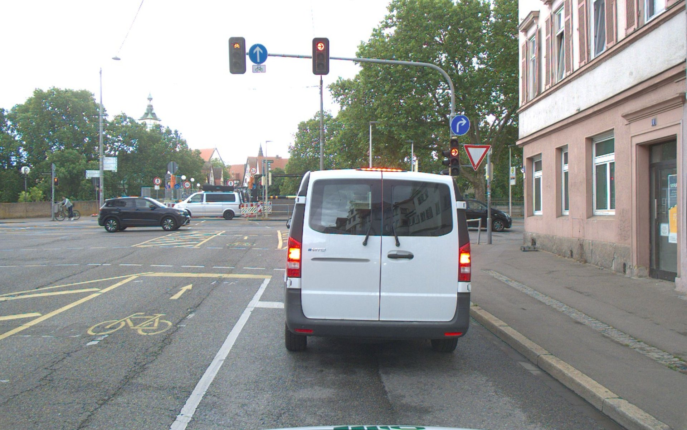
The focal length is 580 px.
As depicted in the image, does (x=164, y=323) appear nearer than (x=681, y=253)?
Yes

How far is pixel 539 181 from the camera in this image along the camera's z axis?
19.0 meters

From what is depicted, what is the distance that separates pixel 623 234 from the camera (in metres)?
12.1

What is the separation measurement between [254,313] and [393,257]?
3528mm

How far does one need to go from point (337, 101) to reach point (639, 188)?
3502 cm

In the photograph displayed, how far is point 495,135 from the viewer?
1858 inches

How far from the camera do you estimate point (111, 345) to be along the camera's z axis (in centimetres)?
631

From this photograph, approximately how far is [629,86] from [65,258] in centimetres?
1382

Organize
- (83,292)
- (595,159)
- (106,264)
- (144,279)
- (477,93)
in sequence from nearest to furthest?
1. (83,292)
2. (144,279)
3. (106,264)
4. (595,159)
5. (477,93)

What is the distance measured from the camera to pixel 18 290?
9.81 meters

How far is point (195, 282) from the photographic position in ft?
36.2

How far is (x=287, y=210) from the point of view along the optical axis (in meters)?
48.2

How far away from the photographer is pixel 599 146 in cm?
1403

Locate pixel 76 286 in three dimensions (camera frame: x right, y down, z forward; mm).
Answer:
(-4768, 1254, 10097)

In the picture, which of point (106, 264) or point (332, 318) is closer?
point (332, 318)

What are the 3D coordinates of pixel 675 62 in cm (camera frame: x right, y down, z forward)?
(569, -247, 1006)

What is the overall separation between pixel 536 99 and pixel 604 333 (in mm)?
11919

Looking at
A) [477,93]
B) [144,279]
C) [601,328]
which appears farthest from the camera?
[477,93]

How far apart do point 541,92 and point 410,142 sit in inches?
974

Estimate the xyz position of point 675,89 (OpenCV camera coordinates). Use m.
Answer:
(5.68, -2.02, 10.05)

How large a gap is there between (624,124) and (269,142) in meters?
30.5

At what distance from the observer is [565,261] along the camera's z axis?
14272mm

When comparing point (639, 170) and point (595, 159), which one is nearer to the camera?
point (639, 170)
